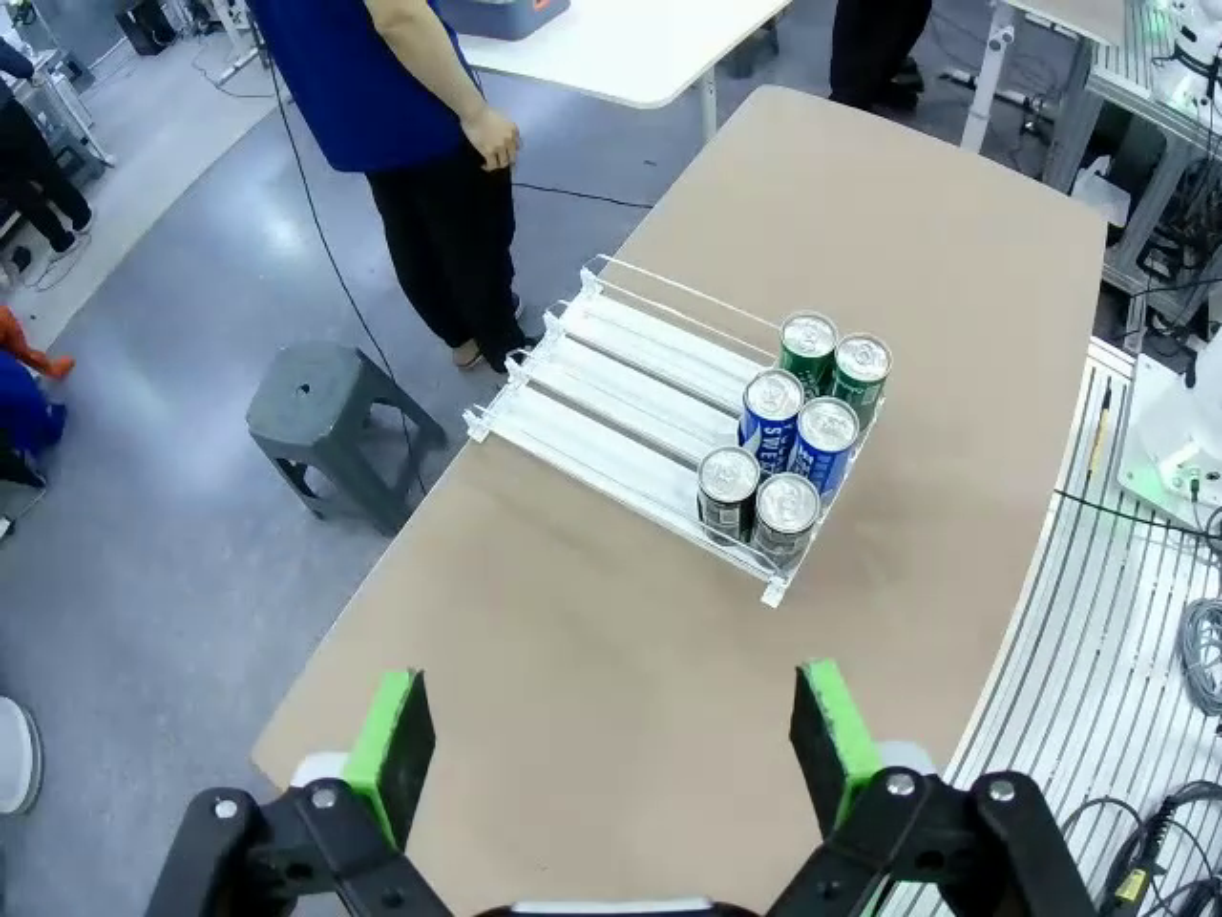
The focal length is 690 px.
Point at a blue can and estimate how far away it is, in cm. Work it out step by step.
Position in the image: (774, 396)
Edges: (743, 415), (796, 425)
Size in the image = √((796 - 743)² + (425 - 415)²) = 54 px
Real size ≈ 4.5 cm
Distance = focal length · real size / size in the image = 690 · 4.5 / 54 = 57.5 cm
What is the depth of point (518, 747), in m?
0.606
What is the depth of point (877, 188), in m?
0.849
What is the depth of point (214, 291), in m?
2.244
